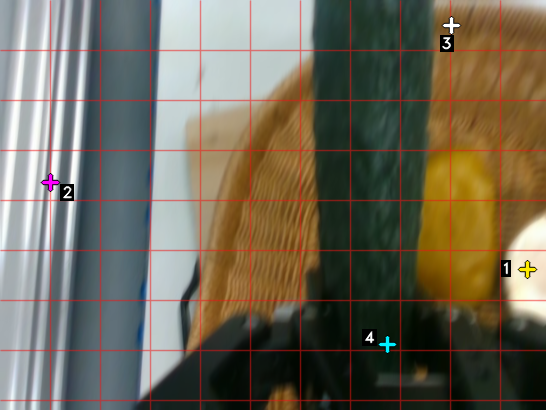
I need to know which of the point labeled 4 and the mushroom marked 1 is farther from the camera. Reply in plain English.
I'd go with the mushroom marked 1.

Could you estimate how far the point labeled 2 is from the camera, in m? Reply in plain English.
Around 0.543 m.

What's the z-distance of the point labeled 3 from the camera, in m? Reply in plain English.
It's roughly 0.317 m from the lens.

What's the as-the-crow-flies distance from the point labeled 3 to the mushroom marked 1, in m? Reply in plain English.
~0.151 m

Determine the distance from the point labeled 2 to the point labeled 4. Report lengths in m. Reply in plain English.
About 0.483 m.

